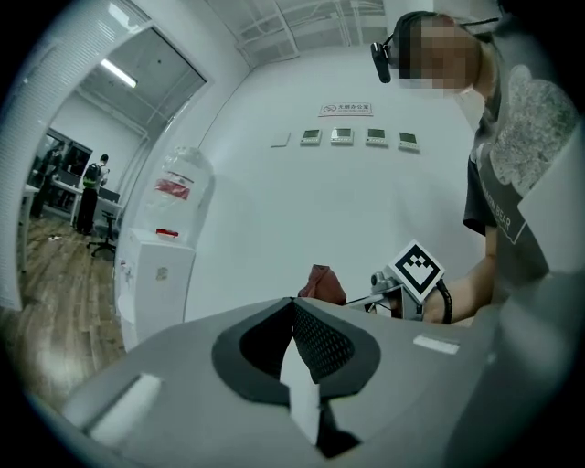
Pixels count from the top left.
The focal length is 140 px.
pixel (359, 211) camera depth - 409 millimeters.
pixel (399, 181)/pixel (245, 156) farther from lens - Pixel (245, 156).
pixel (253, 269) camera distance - 495 millimeters.
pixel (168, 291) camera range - 488 millimeters.
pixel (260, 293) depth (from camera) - 465 millimeters.
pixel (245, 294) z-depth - 484 millimeters.
